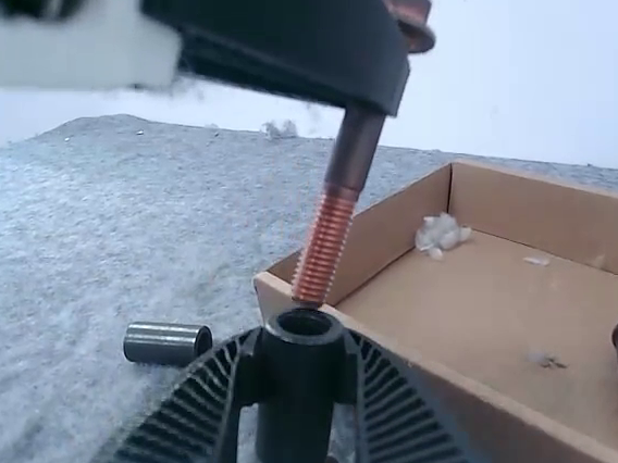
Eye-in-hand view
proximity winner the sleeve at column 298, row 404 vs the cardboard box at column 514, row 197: The sleeve.
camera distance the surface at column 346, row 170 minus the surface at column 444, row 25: -0.269 meters.
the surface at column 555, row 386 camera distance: 0.180 meters.
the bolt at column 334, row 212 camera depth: 0.100 meters.
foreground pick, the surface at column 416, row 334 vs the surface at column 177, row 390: The surface at column 177, row 390.
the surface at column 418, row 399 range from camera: 0.093 meters.
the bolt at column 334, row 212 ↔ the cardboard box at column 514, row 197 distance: 0.184 meters.
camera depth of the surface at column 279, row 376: 0.109 meters.
